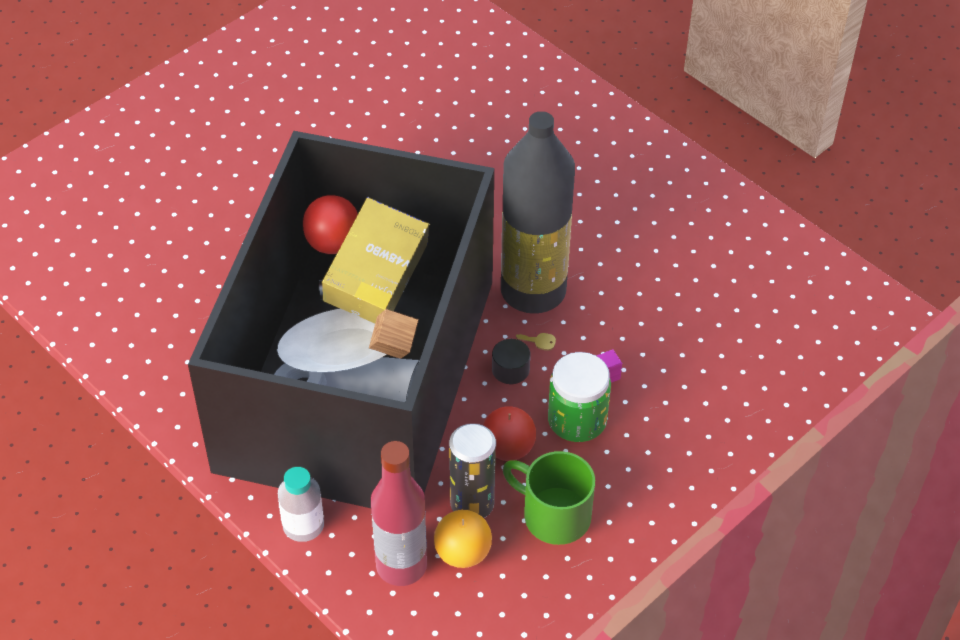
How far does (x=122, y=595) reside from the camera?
2.863m

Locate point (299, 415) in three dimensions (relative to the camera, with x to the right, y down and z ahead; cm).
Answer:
(-20.4, 10.8, 191.6)

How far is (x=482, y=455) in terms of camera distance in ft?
6.306

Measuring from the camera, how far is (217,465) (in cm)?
204.6

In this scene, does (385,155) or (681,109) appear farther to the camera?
(681,109)

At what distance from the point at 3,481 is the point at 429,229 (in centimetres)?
119.9

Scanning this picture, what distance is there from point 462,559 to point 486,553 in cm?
3.2

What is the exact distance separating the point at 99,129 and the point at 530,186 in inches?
28.78

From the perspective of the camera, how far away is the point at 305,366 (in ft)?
6.618

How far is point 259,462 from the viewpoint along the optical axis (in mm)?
2016

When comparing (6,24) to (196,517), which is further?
(6,24)

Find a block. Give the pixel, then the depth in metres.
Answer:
(393,334), 1.977 metres

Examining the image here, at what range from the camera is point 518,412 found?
2052 mm

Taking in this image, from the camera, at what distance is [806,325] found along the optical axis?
2.214 metres

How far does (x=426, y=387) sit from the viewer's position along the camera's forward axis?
191.7 centimetres

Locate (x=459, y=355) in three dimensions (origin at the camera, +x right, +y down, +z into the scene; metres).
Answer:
(-0.025, 0.044, 2.104)

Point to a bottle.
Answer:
(398,519)

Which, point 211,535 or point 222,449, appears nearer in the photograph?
point 222,449

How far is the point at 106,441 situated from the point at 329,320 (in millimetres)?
1084
